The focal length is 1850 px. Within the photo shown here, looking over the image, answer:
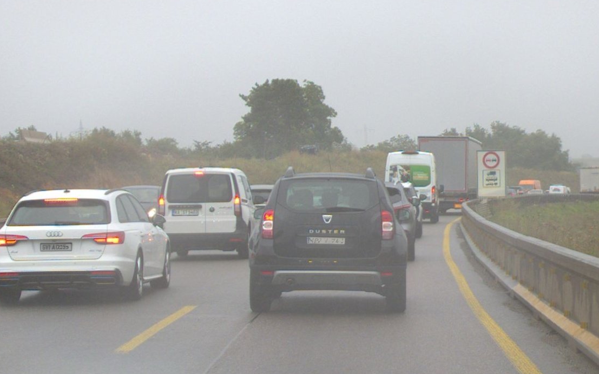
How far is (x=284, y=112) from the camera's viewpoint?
20428 mm

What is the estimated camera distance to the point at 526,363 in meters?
14.3

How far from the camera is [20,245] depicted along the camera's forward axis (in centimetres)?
2212

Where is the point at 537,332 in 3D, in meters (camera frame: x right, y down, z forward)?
(1.84, 1.12, 14.24)

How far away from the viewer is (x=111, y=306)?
22159mm

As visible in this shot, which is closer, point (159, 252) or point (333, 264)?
point (333, 264)

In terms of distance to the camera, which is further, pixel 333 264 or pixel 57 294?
pixel 57 294

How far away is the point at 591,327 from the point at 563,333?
109 centimetres

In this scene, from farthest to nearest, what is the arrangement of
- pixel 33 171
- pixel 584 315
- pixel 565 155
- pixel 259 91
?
pixel 33 171 > pixel 259 91 > pixel 584 315 > pixel 565 155

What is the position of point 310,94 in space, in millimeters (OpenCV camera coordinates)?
(119, -1014, 20448)

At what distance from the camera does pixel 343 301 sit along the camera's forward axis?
2041 centimetres

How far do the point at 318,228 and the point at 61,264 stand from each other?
3.51 metres

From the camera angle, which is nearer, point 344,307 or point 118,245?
point 344,307

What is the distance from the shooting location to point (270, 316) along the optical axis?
20.6 meters

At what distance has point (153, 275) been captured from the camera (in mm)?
22213

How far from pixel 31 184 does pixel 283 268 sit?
11.8ft

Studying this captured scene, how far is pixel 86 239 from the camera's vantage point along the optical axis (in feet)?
72.7

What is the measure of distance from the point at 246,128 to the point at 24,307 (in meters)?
3.76

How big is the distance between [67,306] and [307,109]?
13.1ft

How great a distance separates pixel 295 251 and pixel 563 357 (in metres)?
6.59

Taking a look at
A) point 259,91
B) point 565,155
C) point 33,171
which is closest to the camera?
point 565,155

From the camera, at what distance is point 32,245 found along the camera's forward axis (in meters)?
22.2

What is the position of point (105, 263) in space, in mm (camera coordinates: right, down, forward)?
(-2300, 905, 22096)
